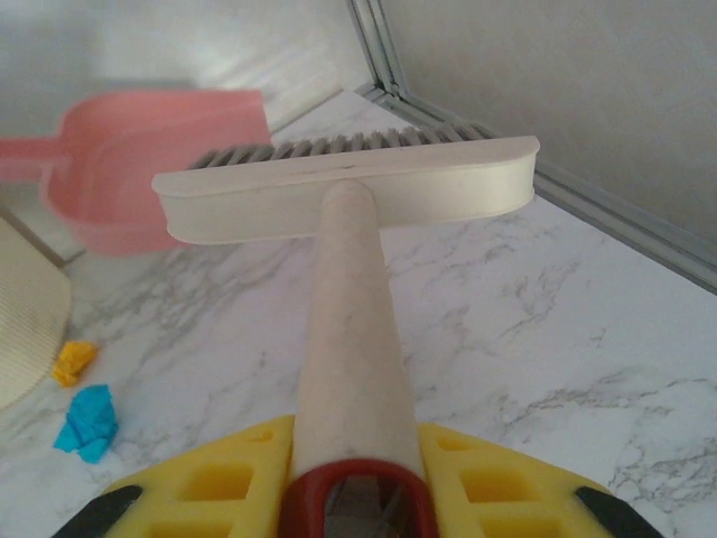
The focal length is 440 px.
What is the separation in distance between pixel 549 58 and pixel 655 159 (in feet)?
0.40

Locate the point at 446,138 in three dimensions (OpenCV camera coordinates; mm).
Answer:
(39, -60, 196)

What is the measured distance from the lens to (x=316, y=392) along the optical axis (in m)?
0.08

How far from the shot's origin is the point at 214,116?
31.9cm

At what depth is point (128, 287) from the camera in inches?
19.76

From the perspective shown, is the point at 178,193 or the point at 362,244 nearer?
the point at 362,244

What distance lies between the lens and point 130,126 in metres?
0.30

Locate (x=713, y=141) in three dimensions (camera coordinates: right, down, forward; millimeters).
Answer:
(234, -86, 288)

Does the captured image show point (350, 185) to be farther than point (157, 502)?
Yes

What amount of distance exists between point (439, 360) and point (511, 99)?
295mm

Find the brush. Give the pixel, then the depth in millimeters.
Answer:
(347, 202), 146 millimeters

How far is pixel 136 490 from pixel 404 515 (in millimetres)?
40

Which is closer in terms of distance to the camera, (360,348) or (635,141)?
(360,348)

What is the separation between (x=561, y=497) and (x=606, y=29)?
0.35m

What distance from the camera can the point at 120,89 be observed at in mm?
520

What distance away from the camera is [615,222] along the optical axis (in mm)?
346

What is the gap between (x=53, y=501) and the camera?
34.4 cm

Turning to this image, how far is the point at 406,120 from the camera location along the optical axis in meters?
0.56
